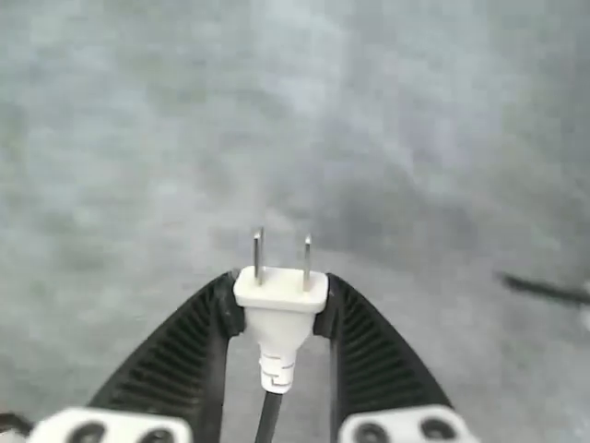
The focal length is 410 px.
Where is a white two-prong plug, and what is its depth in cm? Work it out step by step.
Position in the image: (281, 299)
Opposite edges: (234, 292), (313, 324)
Size in the image = sqrt((313 - 234)**2 + (324 - 292)**2) = 85 px
True size ~ 2.4 cm
Distance = focal length * true size / size in the image = 410 * 2.4 / 85 = 11.6 cm
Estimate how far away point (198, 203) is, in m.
0.153
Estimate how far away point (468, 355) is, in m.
0.185
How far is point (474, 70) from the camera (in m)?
0.141
